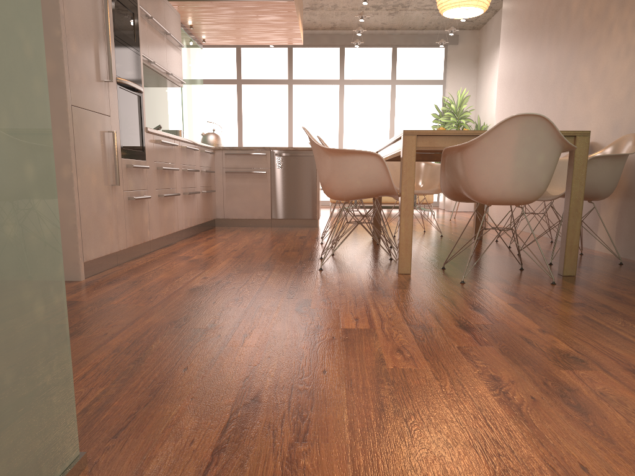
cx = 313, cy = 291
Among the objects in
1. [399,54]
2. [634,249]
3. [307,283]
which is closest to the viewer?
[307,283]

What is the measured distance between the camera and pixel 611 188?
3573mm

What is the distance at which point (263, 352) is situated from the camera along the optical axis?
67.9 inches

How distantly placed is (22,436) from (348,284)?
2.16 m

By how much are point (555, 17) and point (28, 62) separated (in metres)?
5.63

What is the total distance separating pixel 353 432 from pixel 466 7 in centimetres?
409

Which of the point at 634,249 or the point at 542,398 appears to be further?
the point at 634,249

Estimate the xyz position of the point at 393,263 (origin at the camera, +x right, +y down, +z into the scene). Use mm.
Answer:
(526, -180, 3598)

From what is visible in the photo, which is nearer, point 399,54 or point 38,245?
point 38,245

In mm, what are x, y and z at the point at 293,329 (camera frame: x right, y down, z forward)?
(-73, 140, 2000)

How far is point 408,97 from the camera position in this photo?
10852 millimetres

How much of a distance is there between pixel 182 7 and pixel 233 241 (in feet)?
12.3

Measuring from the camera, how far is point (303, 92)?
10.9 metres

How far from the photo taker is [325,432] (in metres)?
1.18

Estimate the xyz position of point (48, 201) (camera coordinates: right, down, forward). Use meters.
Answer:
(-0.44, -0.15, 0.90)

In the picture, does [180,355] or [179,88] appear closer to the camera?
[180,355]

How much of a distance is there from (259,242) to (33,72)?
390 centimetres

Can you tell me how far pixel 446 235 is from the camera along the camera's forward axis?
5.52m

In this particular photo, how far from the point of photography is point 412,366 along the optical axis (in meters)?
1.61

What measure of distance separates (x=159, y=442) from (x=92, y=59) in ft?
8.60

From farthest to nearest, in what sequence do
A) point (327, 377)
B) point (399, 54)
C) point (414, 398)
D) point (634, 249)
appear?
1. point (399, 54)
2. point (634, 249)
3. point (327, 377)
4. point (414, 398)

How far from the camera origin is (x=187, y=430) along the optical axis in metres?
1.19

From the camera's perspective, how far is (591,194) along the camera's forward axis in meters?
3.59
